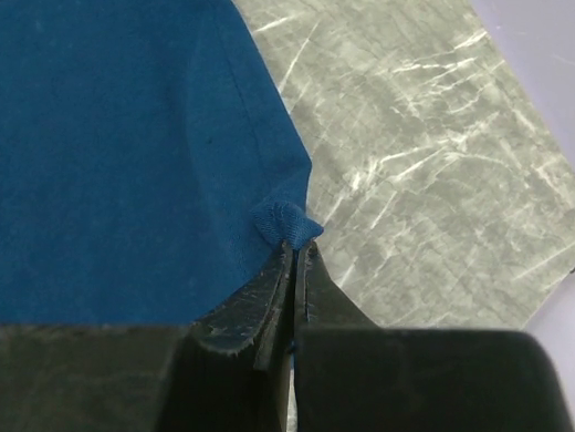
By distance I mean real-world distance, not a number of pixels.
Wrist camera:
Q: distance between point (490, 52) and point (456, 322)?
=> 172 millimeters
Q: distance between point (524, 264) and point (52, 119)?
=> 282 millimeters
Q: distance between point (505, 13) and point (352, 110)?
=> 118 millimeters
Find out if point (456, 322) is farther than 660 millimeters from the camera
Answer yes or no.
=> no
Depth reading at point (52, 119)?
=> 197 millimeters
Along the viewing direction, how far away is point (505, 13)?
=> 253 millimeters
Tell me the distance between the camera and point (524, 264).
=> 277 millimeters
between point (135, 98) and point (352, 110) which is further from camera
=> point (352, 110)
